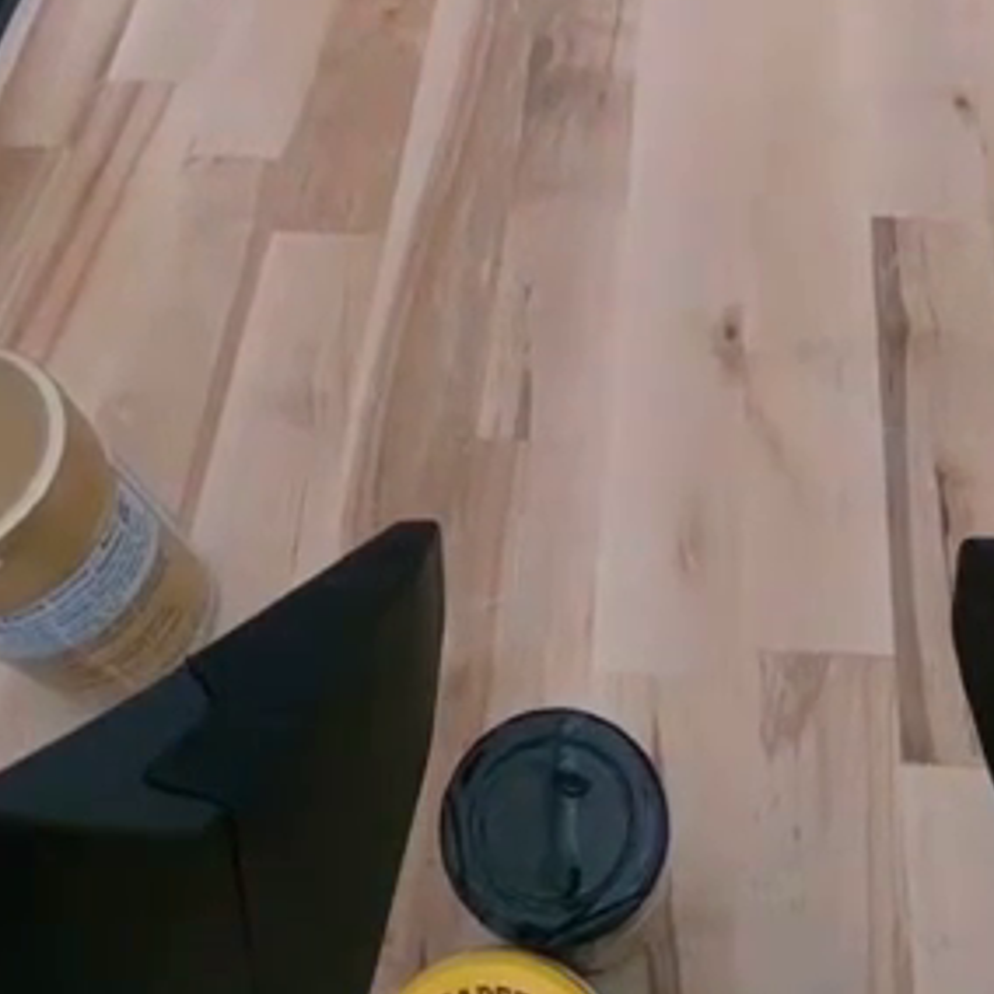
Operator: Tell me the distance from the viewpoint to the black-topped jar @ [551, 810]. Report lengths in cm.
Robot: 21.8 cm from the camera.
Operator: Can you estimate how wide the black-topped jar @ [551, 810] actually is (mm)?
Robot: About 44 mm, judging by the image.
